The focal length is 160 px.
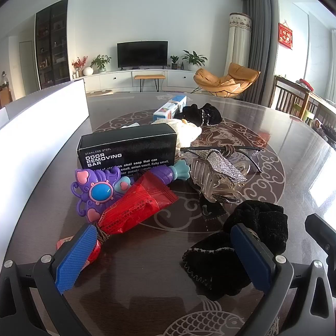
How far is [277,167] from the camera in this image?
0.266 metres

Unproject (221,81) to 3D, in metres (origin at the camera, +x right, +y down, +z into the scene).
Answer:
(0.790, -1.304, 2.051)

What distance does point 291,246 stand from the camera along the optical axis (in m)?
0.143

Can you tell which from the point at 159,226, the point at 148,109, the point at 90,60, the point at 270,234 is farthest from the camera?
the point at 90,60

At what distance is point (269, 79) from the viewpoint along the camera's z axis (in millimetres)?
1969

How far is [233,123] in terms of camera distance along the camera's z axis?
40.4 cm

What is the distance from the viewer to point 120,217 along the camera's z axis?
0.138 metres

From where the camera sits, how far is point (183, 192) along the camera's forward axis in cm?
20.8

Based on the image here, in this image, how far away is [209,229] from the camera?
167mm

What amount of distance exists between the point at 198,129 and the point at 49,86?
148.69 inches

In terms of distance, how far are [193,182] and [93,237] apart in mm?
140

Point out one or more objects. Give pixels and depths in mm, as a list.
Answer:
- purple toy [94, 191]: 156 mm
- red packet [138, 207]: 144 mm
- black velvet scrunchie [260, 220]: 129 mm
- black box [128, 147]: 182 mm

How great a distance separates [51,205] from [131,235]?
12.7 cm

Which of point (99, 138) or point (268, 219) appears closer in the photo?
point (268, 219)

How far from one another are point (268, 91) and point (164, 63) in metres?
1.929

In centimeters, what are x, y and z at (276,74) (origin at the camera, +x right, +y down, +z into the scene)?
(177.0, -157.4, 182.9)

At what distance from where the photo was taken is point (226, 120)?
411mm
